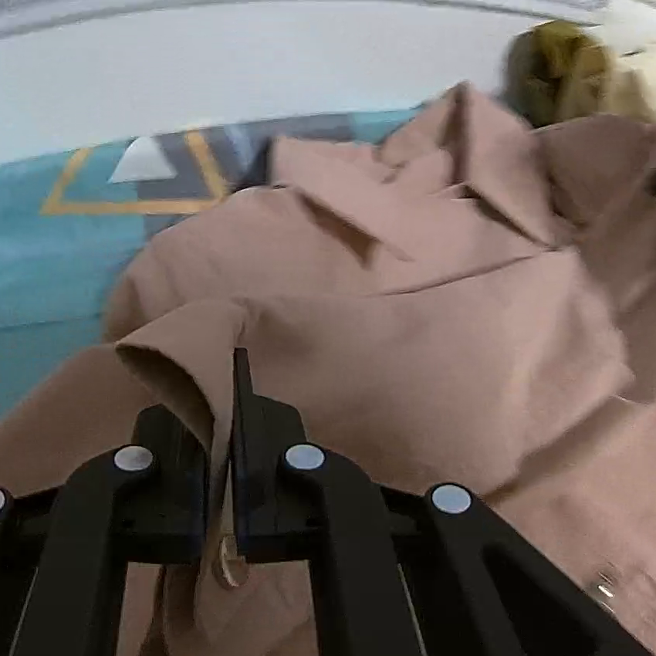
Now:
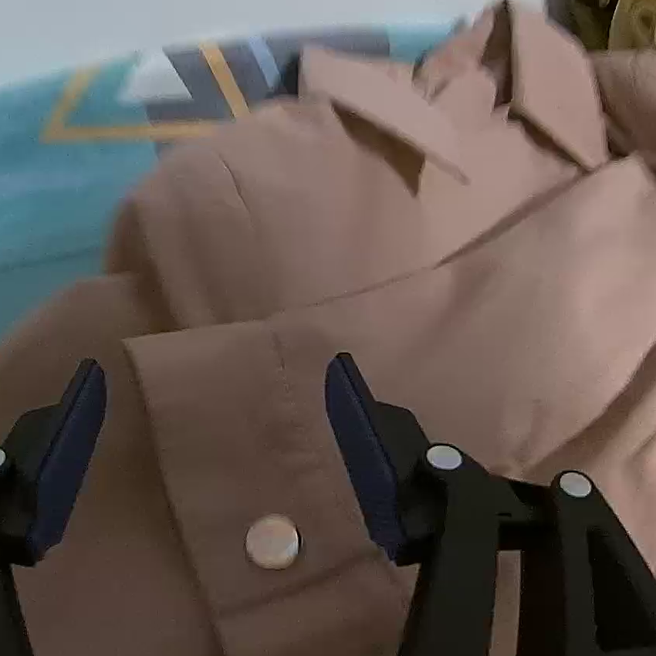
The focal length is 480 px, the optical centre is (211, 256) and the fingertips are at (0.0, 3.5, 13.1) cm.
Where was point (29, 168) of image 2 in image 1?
[28, 236]
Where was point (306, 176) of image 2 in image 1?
[273, 260]
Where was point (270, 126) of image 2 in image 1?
[243, 207]
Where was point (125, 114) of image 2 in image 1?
[116, 191]
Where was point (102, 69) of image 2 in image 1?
[97, 151]
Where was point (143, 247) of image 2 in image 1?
[140, 316]
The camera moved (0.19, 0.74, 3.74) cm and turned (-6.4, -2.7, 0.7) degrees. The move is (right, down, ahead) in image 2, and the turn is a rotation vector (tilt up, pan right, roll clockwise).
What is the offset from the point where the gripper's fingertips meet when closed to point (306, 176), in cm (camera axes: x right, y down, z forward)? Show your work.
In image 1: (273, 260)
Lens distortion: small
Without the rotation = (273, 260) rotated by (6.4, 2.7, -0.7) degrees = (296, 205)
Shift in y = 205 - 176 = 29 px
Pixels from centre = 205 - 256 = -51 px
Depth = (focal length · move down - pixels from centre · move ahead) / shift = (480 · 0.74 - (-51) · 3.74) / 29 = (355.2 - (-190.74)) / 29 = 545.94 / 29 = 18.8 cm
Right of the camera = (x - centre x) · depth / focal length = (306 - 211) · 18.8 / 480 = 3.7 cm
Down from the camera = (y - centre y) · depth / focal length = (176 - 256) · 18.8 / 480 = -3.1 cm
Offset = (right, down, depth) - fingertips = (3.7, -3.1, 18.8) - (0.0, 3.5, 13.1) = (3.7, -6.6, 5.7) cm
Between the fingers? no
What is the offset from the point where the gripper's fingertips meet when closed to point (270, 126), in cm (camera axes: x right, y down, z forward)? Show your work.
In image 1: (243, 207)
Lens distortion: too large to triangulate
Depth by eye ≈ 19.7 cm
Right of the camera ≈ 2.5 cm
Down from the camera ≈ -5.5 cm
Offset = (right, down, depth) - fingertips = (2.5, -5.5, 19.7) - (0.0, 3.5, 13.1) = (2.5, -9.0, 6.6) cm
Between the fingers? no
